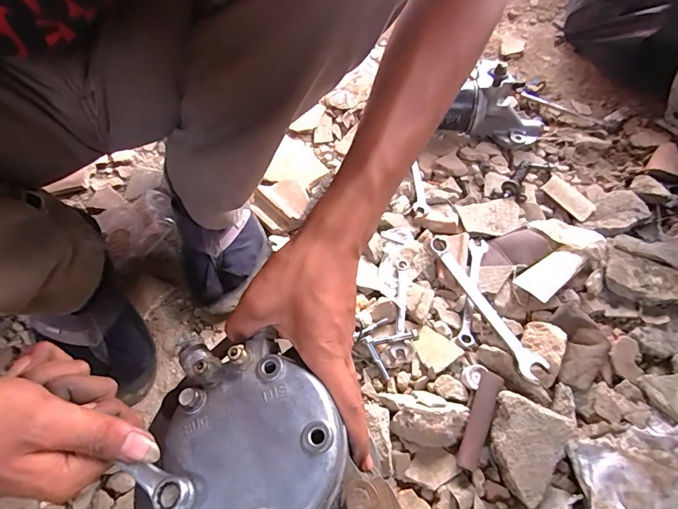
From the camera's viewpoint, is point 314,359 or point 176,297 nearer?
point 314,359

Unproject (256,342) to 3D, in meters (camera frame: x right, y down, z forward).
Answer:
(-0.058, 0.061, 0.279)

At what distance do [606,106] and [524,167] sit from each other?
0.254 m

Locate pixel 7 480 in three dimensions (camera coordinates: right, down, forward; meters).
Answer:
(-0.168, 0.114, 0.204)

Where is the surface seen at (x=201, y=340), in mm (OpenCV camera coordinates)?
(-164, 102, 479)

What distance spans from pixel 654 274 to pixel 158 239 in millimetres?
641

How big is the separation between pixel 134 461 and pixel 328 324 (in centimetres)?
13.8

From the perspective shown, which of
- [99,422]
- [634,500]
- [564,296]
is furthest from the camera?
[564,296]

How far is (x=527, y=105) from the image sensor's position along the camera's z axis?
0.714 meters

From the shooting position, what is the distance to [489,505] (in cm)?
40.4

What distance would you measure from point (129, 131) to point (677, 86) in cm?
52.5

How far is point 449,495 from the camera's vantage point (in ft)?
1.302

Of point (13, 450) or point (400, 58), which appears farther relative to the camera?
point (400, 58)

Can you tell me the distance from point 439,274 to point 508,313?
0.318 ft

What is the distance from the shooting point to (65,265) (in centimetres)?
36.8

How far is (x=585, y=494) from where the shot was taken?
402mm

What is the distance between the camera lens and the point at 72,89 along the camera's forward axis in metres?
0.364

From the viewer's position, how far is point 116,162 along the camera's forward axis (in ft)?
2.043

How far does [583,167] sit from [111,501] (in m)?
0.761

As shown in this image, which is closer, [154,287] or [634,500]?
[634,500]

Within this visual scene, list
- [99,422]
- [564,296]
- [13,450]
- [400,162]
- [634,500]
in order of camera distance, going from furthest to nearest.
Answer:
[564,296], [634,500], [400,162], [99,422], [13,450]

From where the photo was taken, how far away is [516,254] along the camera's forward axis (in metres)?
0.535

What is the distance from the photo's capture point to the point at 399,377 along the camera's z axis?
1.514ft
